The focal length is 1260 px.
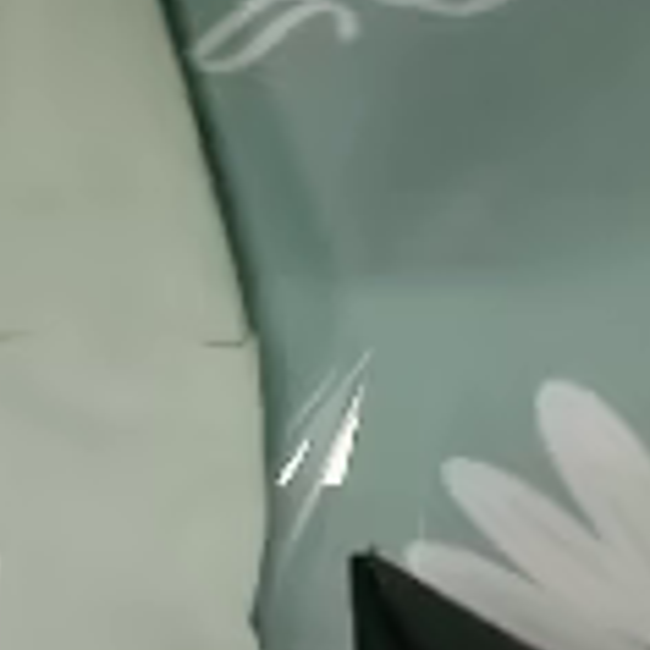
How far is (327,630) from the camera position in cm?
23.4

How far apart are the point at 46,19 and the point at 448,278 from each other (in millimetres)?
74

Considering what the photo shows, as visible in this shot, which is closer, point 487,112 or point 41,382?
point 487,112

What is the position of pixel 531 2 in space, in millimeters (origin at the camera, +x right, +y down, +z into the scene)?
(25, -40, 161)

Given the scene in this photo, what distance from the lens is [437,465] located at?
20.1 centimetres

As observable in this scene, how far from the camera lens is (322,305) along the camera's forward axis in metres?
0.198

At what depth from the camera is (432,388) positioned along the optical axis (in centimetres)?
19.5

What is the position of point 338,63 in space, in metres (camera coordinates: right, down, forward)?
(0.002, -0.036, 0.176)

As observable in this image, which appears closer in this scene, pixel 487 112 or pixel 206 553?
pixel 487 112

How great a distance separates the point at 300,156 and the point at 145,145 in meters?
0.028

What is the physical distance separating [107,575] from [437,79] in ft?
0.442

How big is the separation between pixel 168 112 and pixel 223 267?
0.027m

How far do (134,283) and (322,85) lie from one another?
5.4 centimetres

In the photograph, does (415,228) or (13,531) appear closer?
(415,228)

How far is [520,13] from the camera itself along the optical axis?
0.162 metres

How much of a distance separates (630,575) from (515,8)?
0.086 m

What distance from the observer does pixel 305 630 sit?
9.33 inches

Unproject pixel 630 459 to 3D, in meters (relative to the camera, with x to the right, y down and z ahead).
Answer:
(0.043, 0.019, 0.185)

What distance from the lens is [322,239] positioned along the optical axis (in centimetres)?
19.2

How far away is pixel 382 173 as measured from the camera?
0.597 ft

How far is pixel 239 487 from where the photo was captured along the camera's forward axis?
22.7 centimetres
